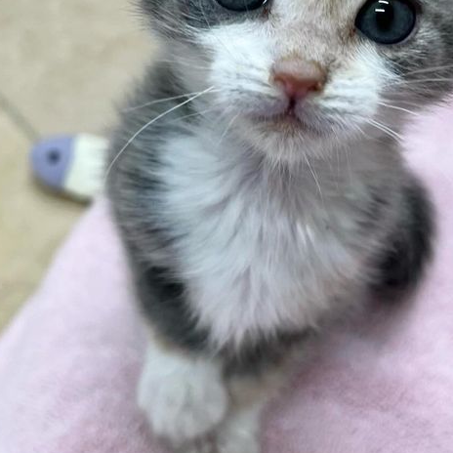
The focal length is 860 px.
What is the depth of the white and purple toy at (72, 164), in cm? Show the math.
Edges: (29, 167), (103, 167)
Actual span ~ 2.6 cm
Span in pixels = 103 - 29 = 74 px
Distance = focal length * actual span / span in pixels = 860 * 2.6 / 74 = 30.2 cm
